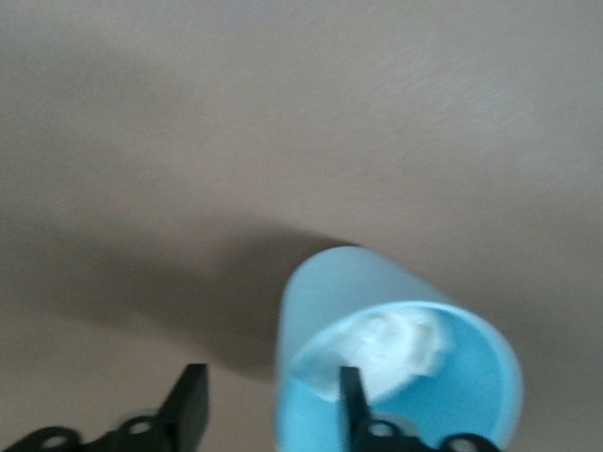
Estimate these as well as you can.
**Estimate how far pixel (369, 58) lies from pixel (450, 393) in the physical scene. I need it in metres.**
0.14

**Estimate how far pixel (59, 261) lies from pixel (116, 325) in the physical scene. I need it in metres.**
0.04

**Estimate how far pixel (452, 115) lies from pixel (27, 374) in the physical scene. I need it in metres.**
0.22

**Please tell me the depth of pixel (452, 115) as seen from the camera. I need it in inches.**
8

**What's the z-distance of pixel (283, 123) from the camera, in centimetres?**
19

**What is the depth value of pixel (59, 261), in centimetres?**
20

